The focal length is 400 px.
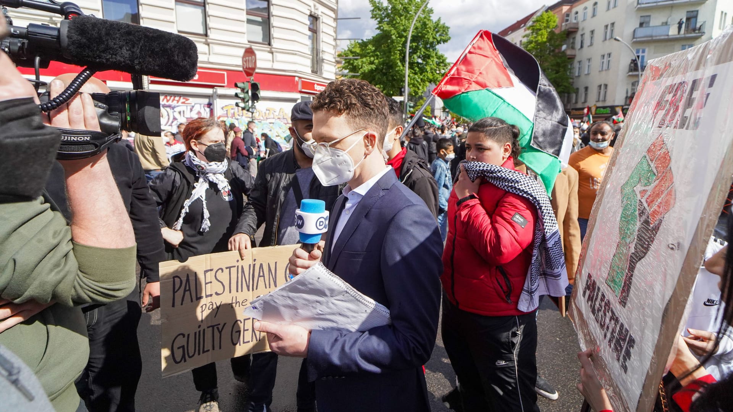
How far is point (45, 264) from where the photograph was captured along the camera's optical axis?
104 centimetres

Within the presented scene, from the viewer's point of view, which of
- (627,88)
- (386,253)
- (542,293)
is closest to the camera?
(386,253)

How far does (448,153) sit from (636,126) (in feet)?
21.2

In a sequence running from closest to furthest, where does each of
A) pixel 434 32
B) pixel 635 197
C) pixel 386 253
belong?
pixel 635 197, pixel 386 253, pixel 434 32

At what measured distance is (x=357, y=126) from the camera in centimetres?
166

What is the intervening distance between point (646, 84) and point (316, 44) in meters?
21.7

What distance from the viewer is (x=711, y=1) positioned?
37.5 meters

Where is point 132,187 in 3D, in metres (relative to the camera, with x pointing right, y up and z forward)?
(-1.38, 0.11, 2.38)

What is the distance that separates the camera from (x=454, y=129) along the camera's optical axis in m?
27.9

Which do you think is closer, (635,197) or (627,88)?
(635,197)

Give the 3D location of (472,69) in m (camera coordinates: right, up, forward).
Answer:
(0.74, 0.95, 2.79)

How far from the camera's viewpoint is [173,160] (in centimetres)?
321

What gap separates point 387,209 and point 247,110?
11568mm

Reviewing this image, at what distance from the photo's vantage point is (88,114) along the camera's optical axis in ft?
3.76

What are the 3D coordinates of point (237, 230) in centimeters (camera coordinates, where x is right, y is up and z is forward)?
(-86, -16, 267)

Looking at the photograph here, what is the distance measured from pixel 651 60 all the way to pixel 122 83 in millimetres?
16219

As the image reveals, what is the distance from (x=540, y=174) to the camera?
256 cm

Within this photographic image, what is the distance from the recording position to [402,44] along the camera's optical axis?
2602 centimetres

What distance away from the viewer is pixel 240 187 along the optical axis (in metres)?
3.22

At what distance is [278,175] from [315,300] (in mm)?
1583

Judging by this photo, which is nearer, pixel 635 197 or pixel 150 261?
pixel 635 197

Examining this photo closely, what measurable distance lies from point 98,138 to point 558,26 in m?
60.0

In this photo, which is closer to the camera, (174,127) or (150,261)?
(150,261)
